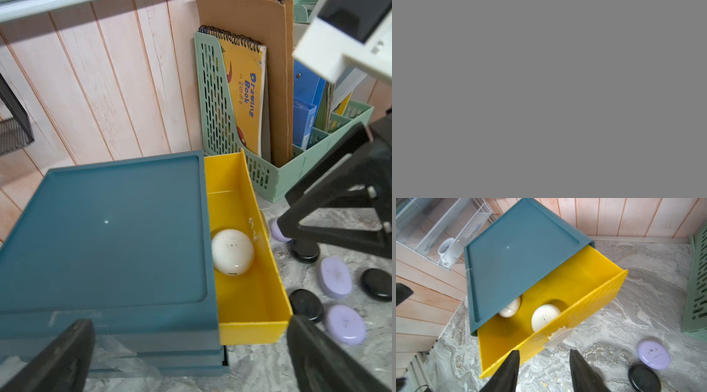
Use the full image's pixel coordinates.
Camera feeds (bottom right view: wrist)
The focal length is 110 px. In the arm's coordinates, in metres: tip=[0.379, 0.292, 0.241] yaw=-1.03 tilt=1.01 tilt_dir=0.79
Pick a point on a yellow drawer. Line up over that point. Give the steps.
Yellow drawer: at (597, 298)
Where the gripper would land: (578, 356)
Offset right in the image ≈ 0.053 m
Offset up in the image ≈ 0.053 m
Image right, in the arm's axes = (cos(yaw), sin(yaw)) = (cos(-1.03), sin(-1.03)) = (0.515, -0.857)
Image up, in the arm's axes = (-sin(yaw), cos(yaw)) = (0.857, 0.515)
Move = offset right * image right + offset up * image up = 0.053 * (0.515, -0.857) + 0.053 * (0.857, 0.515) = (0.073, -0.018) m
Goal = tip + move = (0.379, 0.292) + (0.073, -0.018) = (0.452, 0.274) m
Length of the move = sqrt(0.073^2 + (-0.018)^2) = 0.075 m
Lined up before the move (within 0.02 m)? 0.075 >= 0.02, so no
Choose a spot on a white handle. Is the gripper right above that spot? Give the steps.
White handle: at (558, 338)
Where the gripper would land: (578, 356)
Offset right in the image ≈ 0.000 m
Offset up in the image ≈ 0.019 m
Image right, in the arm's axes = (cos(yaw), sin(yaw)) = (cos(-1.03), sin(-1.03)) = (0.515, -0.857)
Image up, in the arm's axes = (-sin(yaw), cos(yaw)) = (0.857, 0.515)
Move = offset right * image right + offset up * image up = 0.000 * (0.515, -0.857) + 0.019 * (0.857, 0.515) = (0.016, 0.010) m
Goal = tip + move = (0.379, 0.292) + (0.016, 0.010) = (0.395, 0.302) m
Length of the move = sqrt(0.016^2 + 0.010^2) = 0.019 m
Lined up (within 0.02 m)? 0.019 < 0.02, so yes
